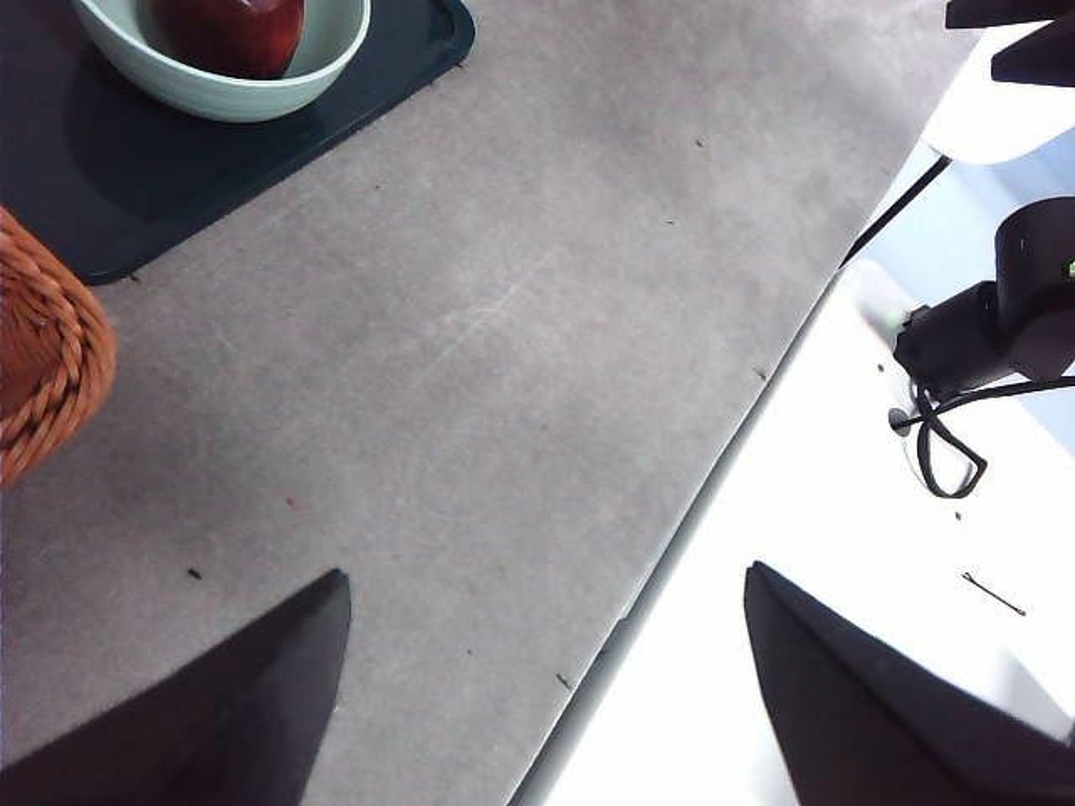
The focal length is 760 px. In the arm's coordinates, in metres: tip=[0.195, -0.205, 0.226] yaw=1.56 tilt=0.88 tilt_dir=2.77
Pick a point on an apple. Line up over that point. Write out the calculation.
Apple: at (229, 37)
Going straight down, the gripper lands at: (345, 694)
Gap right in the picture ≈ -0.085 m
Gap up in the picture ≈ 0.247 m
Picture right, in the arm's axes = (cos(yaw), sin(yaw)) = (cos(1.56), sin(1.56)) = (0.011, 1.000)
Picture up, in the arm's axes = (-sin(yaw), cos(yaw)) = (-1.000, 0.011)
Move = gap right * picture right + gap up * picture up = -0.085 * (0.011, 1.000) + 0.247 * (-1.000, 0.011) = (-0.248, -0.082) m
Target = tip + move = (0.195, -0.205) + (-0.248, -0.082) = (-0.053, -0.287) m
Length of the move = sqrt((-0.248)^2 + (-0.082)^2) = 0.261 m
Already lined up (within 0.02 m)? 0.261 >= 0.02, so no
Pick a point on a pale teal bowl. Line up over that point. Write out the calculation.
Pale teal bowl: at (338, 34)
Going straight down, the gripper lands at: (345, 694)
Gap right in the picture ≈ -0.042 m
Gap up in the picture ≈ 0.273 m
Picture right, in the arm's axes = (cos(yaw), sin(yaw)) = (cos(1.56), sin(1.56)) = (0.011, 1.000)
Picture up, in the arm's axes = (-sin(yaw), cos(yaw)) = (-1.000, 0.011)
Move = gap right * picture right + gap up * picture up = -0.042 * (0.011, 1.000) + 0.273 * (-1.000, 0.011) = (-0.273, -0.039) m
Target = tip + move = (0.195, -0.205) + (-0.273, -0.039) = (-0.078, -0.244) m
Length of the move = sqrt((-0.273)^2 + (-0.039)^2) = 0.276 m
Already lined up (within 0.02 m)? 0.276 >= 0.02, so no
